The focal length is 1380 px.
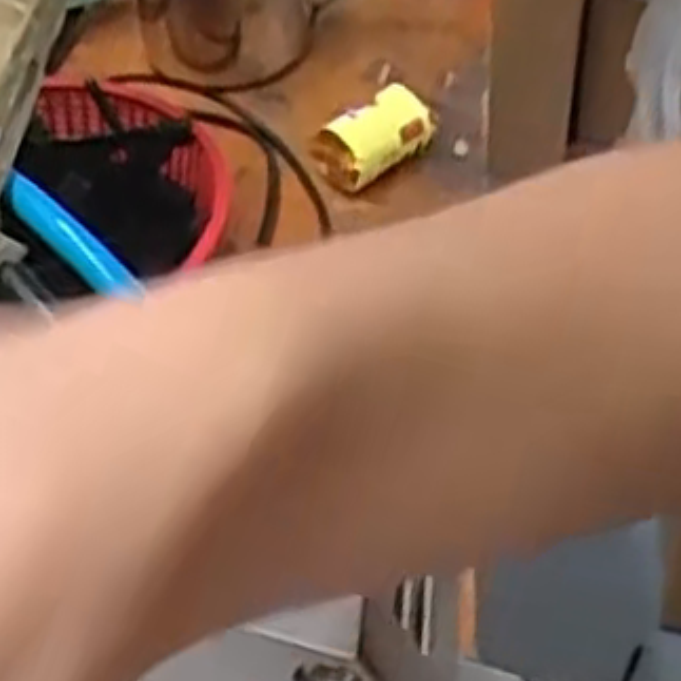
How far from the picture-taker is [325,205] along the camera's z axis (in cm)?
50.3

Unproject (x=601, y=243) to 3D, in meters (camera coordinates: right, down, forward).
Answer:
(0.042, -0.016, 0.231)

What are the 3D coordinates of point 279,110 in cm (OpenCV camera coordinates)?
(-2.4, -8.8, 53.9)

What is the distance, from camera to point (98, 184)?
429 mm

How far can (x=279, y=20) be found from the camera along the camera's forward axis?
1.848 feet

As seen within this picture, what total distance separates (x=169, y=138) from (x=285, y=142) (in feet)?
0.26

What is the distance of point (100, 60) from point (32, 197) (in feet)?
0.98

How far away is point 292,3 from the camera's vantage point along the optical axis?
56.1 centimetres

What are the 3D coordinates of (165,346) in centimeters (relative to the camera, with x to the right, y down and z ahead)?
(-1.6, 0.1, 12.3)

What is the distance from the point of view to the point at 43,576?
10.7 cm

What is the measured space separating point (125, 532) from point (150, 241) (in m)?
0.32

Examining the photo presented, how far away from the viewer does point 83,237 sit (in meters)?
0.28

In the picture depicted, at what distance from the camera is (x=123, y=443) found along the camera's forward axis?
0.380ft

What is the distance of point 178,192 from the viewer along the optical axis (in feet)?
1.44

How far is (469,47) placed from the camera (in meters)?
0.58
